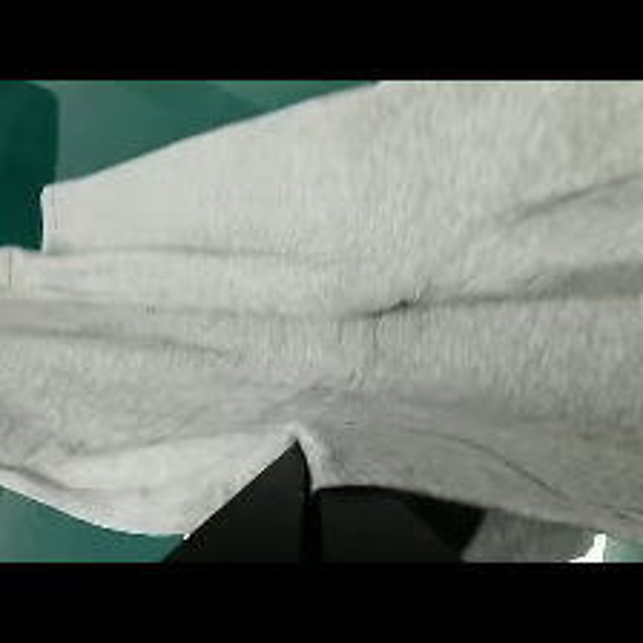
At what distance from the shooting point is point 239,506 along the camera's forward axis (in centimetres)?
12.5

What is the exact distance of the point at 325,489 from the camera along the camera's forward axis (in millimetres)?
136

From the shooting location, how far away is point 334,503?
0.419ft

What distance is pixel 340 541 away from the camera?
0.11 metres

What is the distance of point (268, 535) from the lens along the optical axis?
11.3 cm
